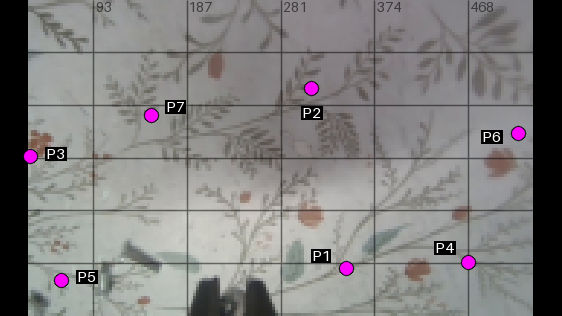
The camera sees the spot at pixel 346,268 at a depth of 151mm.
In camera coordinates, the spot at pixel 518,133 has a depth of 134mm.
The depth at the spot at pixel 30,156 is 129mm.
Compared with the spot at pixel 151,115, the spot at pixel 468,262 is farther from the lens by 25mm.
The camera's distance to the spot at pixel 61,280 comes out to 152mm.
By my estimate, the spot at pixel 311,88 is 125mm from the camera.
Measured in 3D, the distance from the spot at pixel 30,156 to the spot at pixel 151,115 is 74mm.
